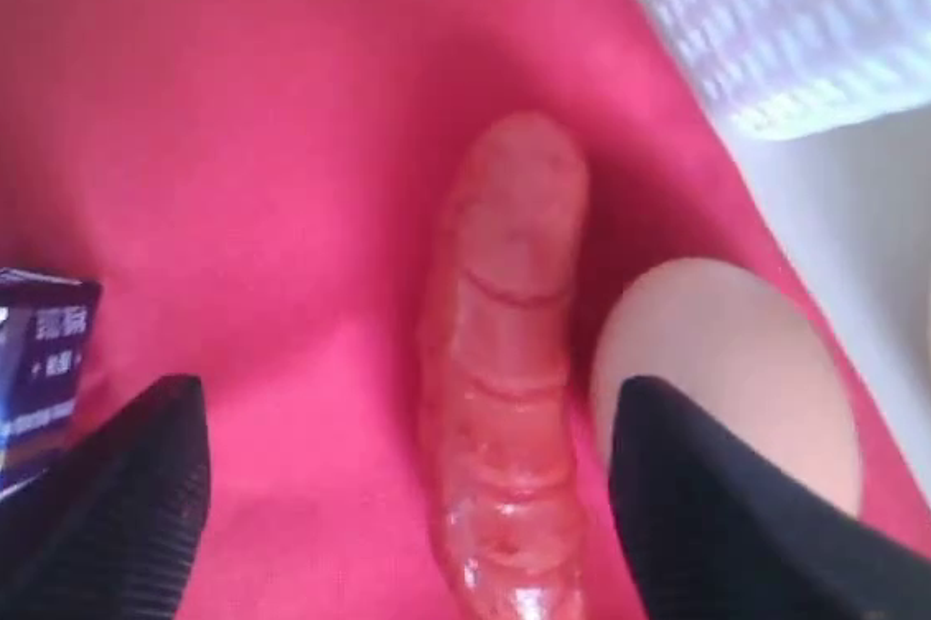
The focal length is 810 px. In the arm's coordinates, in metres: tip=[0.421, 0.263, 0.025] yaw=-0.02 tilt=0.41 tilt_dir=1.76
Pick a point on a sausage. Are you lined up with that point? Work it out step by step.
Sausage: at (509, 373)
Where the gripper would land: (426, 405)
Gap right in the image ~ 0.015 m
Gap up in the image ~ 0.006 m
Image right, in the arm's axes = (cos(yaw), sin(yaw)) = (cos(-0.02), sin(-0.02)) = (1.000, -0.020)
Image up, in the arm's axes = (-sin(yaw), cos(yaw)) = (0.020, 1.000)
Move = gap right * image right + gap up * image up = 0.015 * (1.000, -0.020) + 0.006 * (0.020, 1.000) = (0.015, 0.006) m
Goal = tip + move = (0.421, 0.263) + (0.015, 0.006) = (0.436, 0.269) m
Distance to move = sqrt(0.015**2 + 0.006**2) = 0.016 m
Lined up (within 0.02 m)? 0.016 < 0.02, so yes
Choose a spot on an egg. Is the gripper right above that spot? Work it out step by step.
Egg: at (725, 373)
Where the gripper would land: (426, 405)
Gap right in the image ~ 0.048 m
Gap up in the image ~ 0.009 m
Image right, in the arm's axes = (cos(yaw), sin(yaw)) = (cos(-0.02), sin(-0.02)) = (1.000, -0.020)
Image up, in the arm's axes = (-sin(yaw), cos(yaw)) = (0.020, 1.000)
Move = gap right * image right + gap up * image up = 0.048 * (1.000, -0.020) + 0.009 * (0.020, 1.000) = (0.048, 0.008) m
Goal = tip + move = (0.421, 0.263) + (0.048, 0.008) = (0.469, 0.271) m
Distance to move = sqrt(0.048**2 + 0.008**2) = 0.049 m
Lined up (within 0.02 m)? 0.049 >= 0.02, so no
